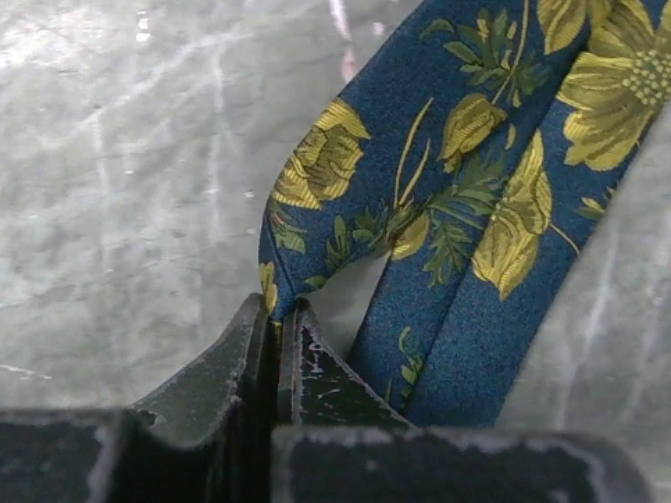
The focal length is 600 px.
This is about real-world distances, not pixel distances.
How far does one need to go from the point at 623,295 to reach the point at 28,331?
0.153 meters

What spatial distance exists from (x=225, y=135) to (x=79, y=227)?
4.5cm

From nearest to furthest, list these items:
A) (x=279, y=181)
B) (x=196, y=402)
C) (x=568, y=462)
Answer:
1. (x=568, y=462)
2. (x=196, y=402)
3. (x=279, y=181)

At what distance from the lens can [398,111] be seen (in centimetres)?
14.0

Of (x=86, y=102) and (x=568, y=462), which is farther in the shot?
(x=86, y=102)

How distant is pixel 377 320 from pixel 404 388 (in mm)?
18

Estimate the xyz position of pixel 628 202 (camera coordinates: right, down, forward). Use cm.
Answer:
(7.2, -1.2, 15.1)

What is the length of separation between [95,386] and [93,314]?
19 mm

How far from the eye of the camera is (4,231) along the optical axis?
0.498 ft

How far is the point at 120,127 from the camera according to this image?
0.149 meters

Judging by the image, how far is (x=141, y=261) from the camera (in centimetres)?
15.2

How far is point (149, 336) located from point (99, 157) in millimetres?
48

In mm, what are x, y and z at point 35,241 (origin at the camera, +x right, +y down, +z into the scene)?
(-78, -3, 152)

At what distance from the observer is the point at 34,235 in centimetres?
15.2

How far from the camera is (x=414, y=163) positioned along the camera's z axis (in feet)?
0.469

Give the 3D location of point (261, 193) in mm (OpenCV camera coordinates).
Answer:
(-19, -15, 151)

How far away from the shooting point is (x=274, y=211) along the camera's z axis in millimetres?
140

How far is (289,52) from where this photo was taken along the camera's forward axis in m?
0.148

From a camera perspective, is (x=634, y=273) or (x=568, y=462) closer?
(x=568, y=462)

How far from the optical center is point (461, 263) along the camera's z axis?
150 mm

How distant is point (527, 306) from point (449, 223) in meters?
0.028

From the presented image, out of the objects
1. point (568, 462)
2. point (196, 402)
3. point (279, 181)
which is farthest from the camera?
point (279, 181)
